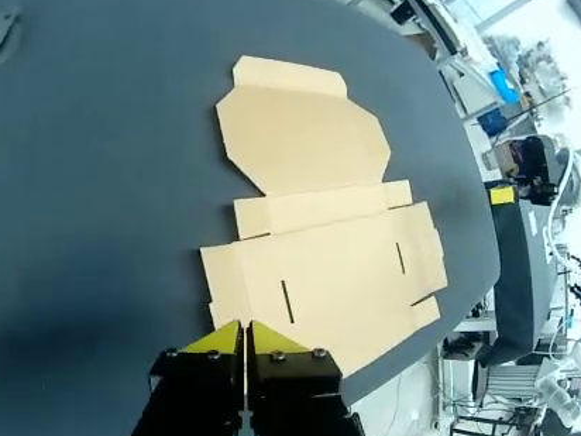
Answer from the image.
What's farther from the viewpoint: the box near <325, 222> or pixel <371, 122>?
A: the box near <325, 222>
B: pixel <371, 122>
B: pixel <371, 122>
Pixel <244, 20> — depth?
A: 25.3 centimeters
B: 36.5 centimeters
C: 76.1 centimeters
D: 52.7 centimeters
B: 36.5 centimeters
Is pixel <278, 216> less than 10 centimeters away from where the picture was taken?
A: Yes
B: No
B: No
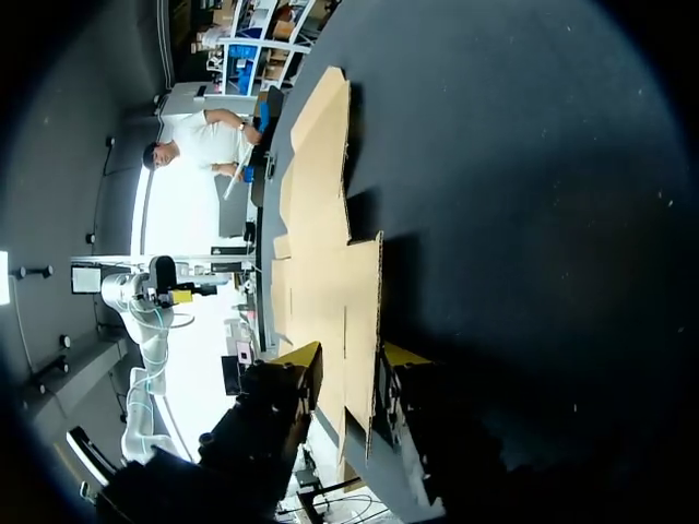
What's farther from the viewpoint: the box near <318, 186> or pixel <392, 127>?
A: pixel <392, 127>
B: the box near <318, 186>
B: the box near <318, 186>
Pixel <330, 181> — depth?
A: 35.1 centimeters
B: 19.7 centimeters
B: 19.7 centimeters
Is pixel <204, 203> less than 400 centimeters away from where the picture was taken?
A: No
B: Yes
B: Yes
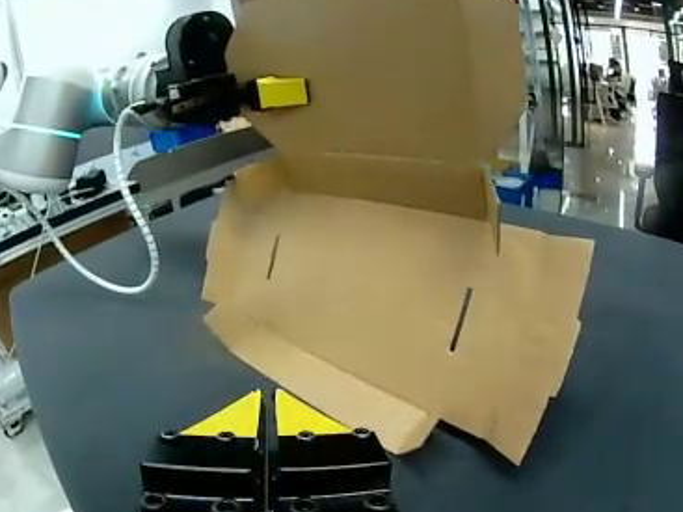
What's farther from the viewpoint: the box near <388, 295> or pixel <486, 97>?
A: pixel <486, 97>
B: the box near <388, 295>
B: the box near <388, 295>
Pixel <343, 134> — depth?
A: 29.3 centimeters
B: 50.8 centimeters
A: 29.3 centimeters
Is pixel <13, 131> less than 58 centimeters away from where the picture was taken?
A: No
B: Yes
B: Yes
